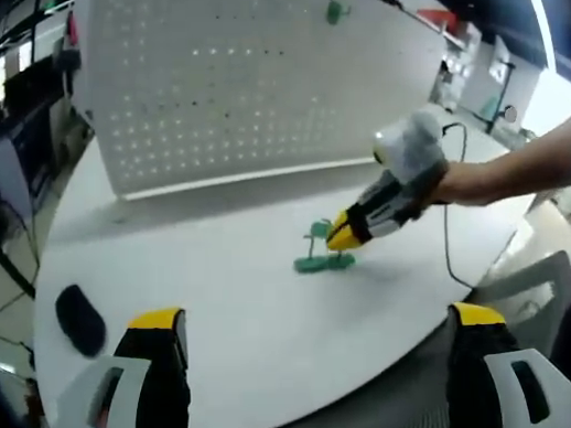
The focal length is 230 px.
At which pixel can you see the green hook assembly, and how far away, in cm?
(320, 261), 31.5 cm

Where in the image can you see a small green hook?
(336, 10)

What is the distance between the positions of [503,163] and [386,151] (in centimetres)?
15.2

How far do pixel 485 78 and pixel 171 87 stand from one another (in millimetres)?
4735

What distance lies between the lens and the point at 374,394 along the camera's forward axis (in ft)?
0.61

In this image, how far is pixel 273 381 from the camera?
0.652ft

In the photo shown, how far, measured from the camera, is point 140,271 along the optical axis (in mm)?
268

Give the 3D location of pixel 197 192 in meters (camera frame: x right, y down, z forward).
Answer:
(-0.155, -0.036, 0.393)

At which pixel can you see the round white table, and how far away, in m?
[212,261], 0.300 m

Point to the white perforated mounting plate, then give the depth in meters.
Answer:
(256, 74), 0.307 meters

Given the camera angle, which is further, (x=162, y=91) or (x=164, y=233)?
(x=164, y=233)

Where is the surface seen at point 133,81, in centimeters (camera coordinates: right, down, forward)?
(-21.7, -17.4, 23.4)

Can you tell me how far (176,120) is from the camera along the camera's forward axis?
30.7cm

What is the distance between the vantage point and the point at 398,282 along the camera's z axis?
299 mm

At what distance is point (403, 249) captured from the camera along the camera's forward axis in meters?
0.35

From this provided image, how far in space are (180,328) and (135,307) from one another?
0.21 m

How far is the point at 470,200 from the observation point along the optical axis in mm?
208

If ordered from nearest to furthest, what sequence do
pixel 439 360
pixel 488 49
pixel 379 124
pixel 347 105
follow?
pixel 439 360 → pixel 347 105 → pixel 379 124 → pixel 488 49

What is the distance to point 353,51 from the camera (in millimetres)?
328

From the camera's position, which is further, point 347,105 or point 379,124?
point 379,124

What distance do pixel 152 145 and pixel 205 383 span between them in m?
0.33
